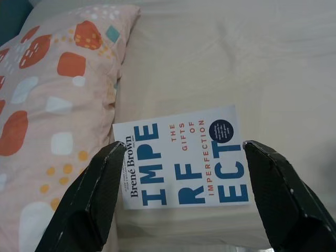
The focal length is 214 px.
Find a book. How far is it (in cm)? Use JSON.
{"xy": [181, 160], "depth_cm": 33.5}
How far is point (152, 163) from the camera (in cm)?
34.8
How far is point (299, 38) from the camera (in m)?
0.44
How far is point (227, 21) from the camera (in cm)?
51.8
